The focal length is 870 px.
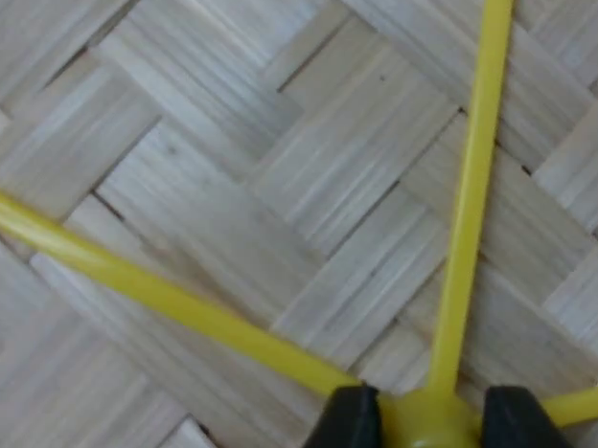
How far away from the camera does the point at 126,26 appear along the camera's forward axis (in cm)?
11.6

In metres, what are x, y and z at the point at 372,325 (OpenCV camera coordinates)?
(0.009, 0.013, 0.113)

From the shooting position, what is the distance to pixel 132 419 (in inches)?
4.53

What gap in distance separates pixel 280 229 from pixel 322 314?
0.012m

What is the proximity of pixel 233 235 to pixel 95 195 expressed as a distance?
0.060ft

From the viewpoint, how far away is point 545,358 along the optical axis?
0.375 feet

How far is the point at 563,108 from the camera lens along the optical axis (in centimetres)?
11.8

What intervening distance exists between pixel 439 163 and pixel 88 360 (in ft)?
0.173

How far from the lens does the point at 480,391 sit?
113 millimetres

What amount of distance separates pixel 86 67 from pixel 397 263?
4.7 cm

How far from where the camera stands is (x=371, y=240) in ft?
0.374

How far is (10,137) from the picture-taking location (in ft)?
0.380

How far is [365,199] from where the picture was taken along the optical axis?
115 millimetres

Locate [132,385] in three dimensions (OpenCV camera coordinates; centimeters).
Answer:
(-2.1, 2.1, 11.5)

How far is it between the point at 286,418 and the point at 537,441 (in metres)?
0.034

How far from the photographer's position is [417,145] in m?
0.116

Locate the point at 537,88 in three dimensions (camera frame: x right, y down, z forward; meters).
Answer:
(0.033, -0.019, 0.117)
